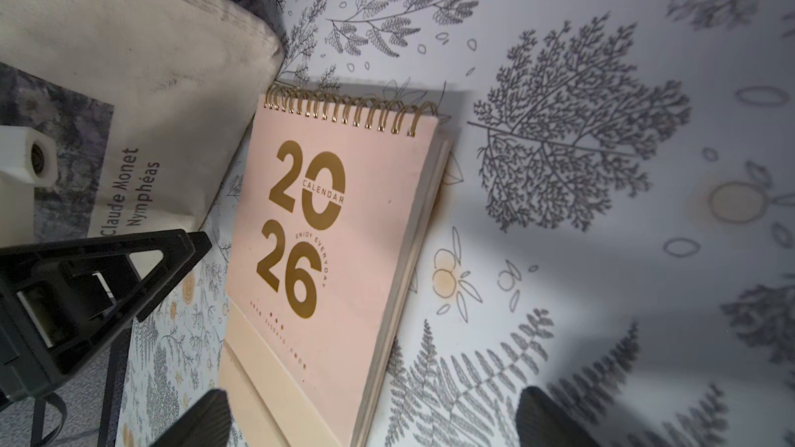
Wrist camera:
Query: What's the camera depth reading for the gold spiral located at column 306, row 103? Answer in cm. Answer in JSON.
Result: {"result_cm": 18.4}
Query: In the wrist camera, up or down from the end effector centerline, how far is the gold spiral located at column 306, row 103? Answer in cm. Answer in JSON. Count up as positive.
Result: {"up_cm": 5.8}
Query: How much do the fingers need to go left or right to get in line with the gold spiral located at column 306, row 103? Answer in cm. Answer in JSON. Count right as positive.
Result: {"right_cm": -3.6}
